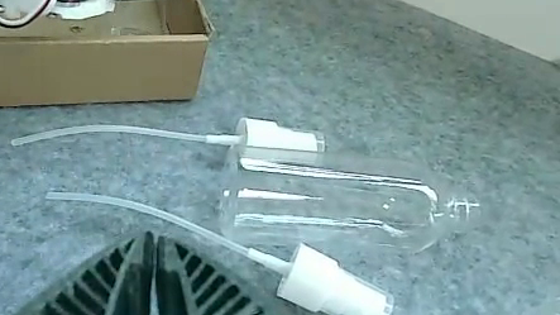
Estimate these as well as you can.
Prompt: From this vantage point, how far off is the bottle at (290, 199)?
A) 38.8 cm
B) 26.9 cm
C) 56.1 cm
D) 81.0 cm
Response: B) 26.9 cm

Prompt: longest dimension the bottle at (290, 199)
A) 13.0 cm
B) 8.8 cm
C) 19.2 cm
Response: A) 13.0 cm

